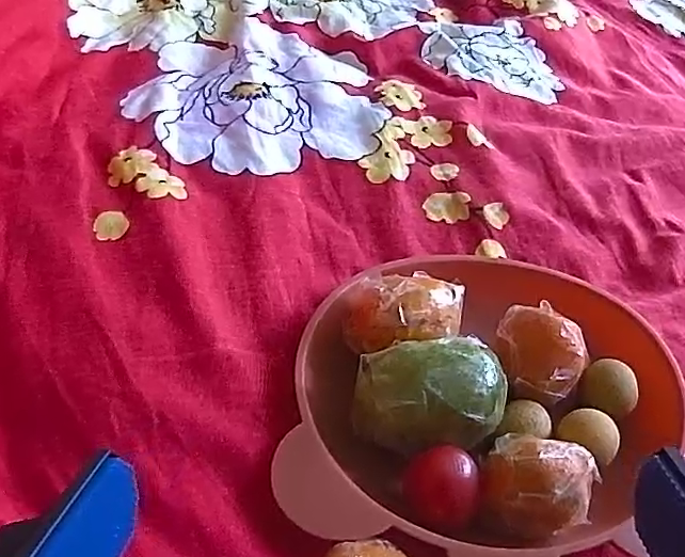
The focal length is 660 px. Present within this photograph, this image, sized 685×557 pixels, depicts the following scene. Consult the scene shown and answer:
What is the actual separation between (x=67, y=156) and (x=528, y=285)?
0.763ft

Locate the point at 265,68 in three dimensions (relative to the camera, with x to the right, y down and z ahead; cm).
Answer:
(-4.8, -12.8, 38.7)

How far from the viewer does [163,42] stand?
0.399 metres

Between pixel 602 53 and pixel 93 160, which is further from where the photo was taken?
pixel 602 53

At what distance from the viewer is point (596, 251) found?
1.054ft

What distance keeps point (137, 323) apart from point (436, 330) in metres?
0.115

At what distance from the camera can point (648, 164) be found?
1.217 feet

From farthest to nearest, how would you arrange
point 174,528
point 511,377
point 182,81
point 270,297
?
point 182,81 → point 270,297 → point 511,377 → point 174,528

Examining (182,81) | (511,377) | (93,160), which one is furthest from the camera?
(182,81)

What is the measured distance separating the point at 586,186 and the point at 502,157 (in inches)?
2.09

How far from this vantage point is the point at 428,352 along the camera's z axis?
0.742 feet

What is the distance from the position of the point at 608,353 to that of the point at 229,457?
0.164 meters

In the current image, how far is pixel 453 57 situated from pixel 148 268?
261mm

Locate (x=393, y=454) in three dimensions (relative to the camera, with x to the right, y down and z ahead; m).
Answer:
(0.018, 0.062, 0.226)

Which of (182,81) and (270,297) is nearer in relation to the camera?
(270,297)

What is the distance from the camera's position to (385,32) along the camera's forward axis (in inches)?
17.54

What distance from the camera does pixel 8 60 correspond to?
0.338m

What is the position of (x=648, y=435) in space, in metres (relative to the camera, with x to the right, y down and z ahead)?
(0.121, 0.063, 0.237)

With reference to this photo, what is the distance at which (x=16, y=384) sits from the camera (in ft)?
0.741

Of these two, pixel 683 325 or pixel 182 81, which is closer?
pixel 683 325

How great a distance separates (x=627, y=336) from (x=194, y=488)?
188 millimetres

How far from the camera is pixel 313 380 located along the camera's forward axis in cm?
24.1

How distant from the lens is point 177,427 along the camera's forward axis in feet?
0.728
